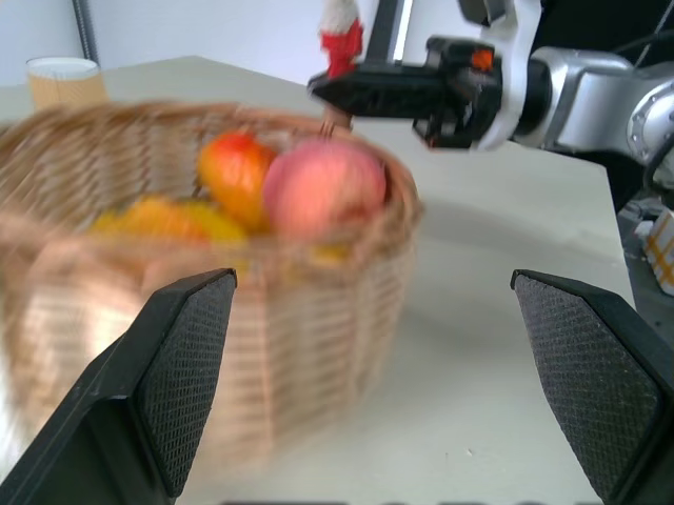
The estimated depth of point (272, 193) from the camera is 220mm.
From the lens, point (184, 471) is about 72mm away.
The distance separating point (390, 164) and point (630, 66) is roughly 178mm.
The camera is separated from point (630, 66) by 256mm.
Point (123, 172) lies at roughly 261mm from the camera.
Seen from the camera, point (305, 308) lies at a depth of 142mm.
By my estimate, point (390, 164) is 210mm from the camera.
Point (278, 312) lies at roughly 134mm from the camera.
